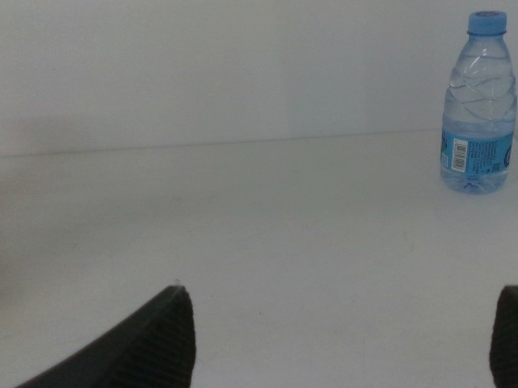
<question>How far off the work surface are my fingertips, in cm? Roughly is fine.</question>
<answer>17 cm</answer>
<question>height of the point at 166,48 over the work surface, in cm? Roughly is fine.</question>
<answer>12 cm</answer>
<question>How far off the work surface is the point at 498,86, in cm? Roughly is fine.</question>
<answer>11 cm</answer>
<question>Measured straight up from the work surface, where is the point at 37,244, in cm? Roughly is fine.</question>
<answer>0 cm</answer>
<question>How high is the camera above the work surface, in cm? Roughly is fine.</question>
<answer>26 cm</answer>
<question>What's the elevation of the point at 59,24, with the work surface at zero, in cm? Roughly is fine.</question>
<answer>15 cm</answer>
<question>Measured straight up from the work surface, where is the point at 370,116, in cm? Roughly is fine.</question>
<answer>2 cm</answer>
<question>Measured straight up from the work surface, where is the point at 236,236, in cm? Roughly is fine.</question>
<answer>0 cm</answer>
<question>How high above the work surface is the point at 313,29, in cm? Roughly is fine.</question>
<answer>13 cm</answer>
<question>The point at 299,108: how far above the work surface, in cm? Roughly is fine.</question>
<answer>4 cm</answer>
